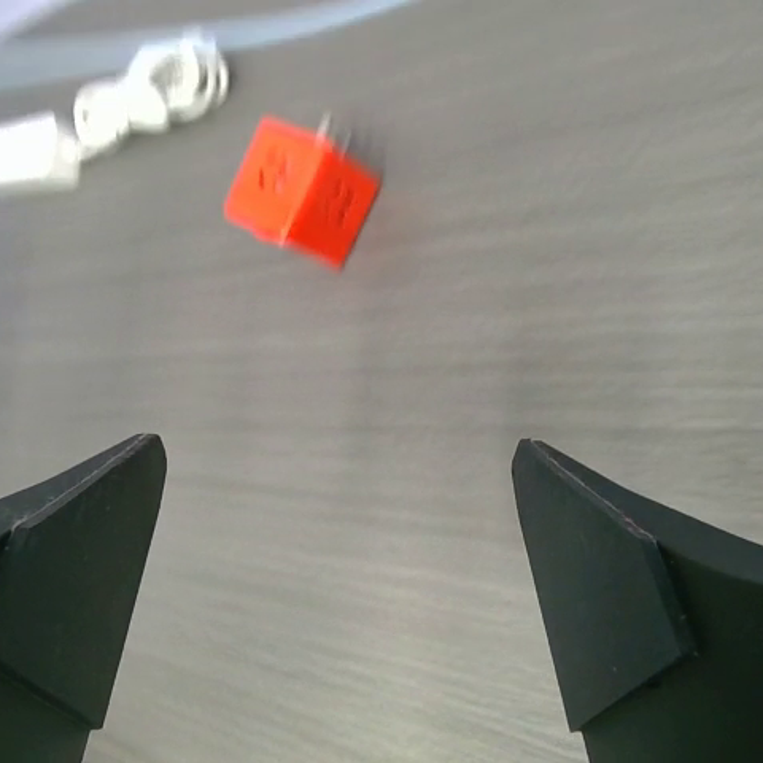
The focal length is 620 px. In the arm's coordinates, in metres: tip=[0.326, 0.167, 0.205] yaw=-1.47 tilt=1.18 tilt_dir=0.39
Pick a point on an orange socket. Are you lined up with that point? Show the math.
Orange socket: at (301, 194)
Spot straight below the gripper: (560, 486)
Gap right in the image: about -0.111 m
Gap up in the image: about 0.157 m
Image right, in the arm's axes = (cos(yaw), sin(yaw)) = (cos(-1.47), sin(-1.47)) = (0.101, -0.995)
Image up, in the arm's axes = (-sin(yaw), cos(yaw)) = (0.995, 0.101)
Move = gap right * image right + gap up * image up = -0.111 * (0.101, -0.995) + 0.157 * (0.995, 0.101) = (0.145, 0.126) m
New position = tip + move = (0.326, 0.167) + (0.145, 0.126) = (0.471, 0.293) m
Distance to move = sqrt(0.145^2 + 0.126^2) = 0.192 m
Lined up (within 0.02 m)? 0.192 >= 0.02, so no
